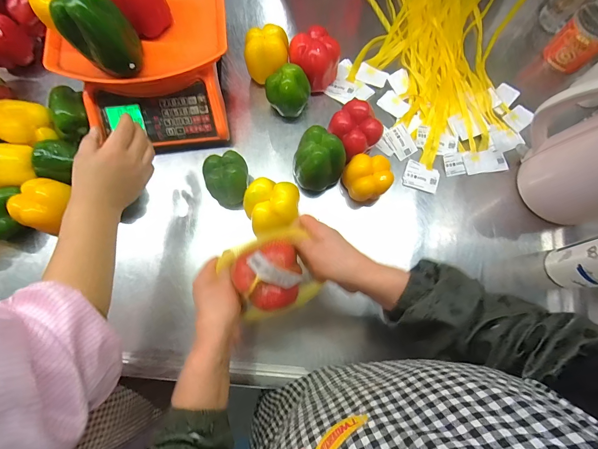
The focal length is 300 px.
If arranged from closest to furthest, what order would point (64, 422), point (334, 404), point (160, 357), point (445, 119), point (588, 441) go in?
1. point (588, 441)
2. point (334, 404)
3. point (64, 422)
4. point (160, 357)
5. point (445, 119)

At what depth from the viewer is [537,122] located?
0.49 m

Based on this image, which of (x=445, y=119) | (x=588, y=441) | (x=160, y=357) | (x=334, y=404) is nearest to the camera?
(x=588, y=441)

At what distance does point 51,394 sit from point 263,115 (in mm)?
526

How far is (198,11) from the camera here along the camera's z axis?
0.52 meters

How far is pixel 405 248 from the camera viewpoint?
586 mm

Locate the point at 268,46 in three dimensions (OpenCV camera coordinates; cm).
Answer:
(-5.4, -31.8, 53.4)

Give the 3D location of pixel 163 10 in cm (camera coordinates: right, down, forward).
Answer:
(-21.3, -33.7, 47.1)

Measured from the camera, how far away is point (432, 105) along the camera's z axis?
0.58 meters

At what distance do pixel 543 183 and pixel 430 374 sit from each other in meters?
0.55

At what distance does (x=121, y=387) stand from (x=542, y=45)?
106.0 centimetres

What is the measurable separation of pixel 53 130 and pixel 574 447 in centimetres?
76.1

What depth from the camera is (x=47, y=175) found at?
1.666ft

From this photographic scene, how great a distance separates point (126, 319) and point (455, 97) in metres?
0.72

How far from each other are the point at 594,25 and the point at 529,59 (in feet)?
0.42

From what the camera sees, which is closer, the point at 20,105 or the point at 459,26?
the point at 20,105

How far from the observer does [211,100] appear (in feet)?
1.71

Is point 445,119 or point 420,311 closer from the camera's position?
point 420,311

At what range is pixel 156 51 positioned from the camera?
493 mm

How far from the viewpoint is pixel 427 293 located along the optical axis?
1.047ft

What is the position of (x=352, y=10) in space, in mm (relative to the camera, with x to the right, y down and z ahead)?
(163, -652, 911)

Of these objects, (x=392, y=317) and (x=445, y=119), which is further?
(x=445, y=119)

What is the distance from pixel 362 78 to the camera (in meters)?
0.61
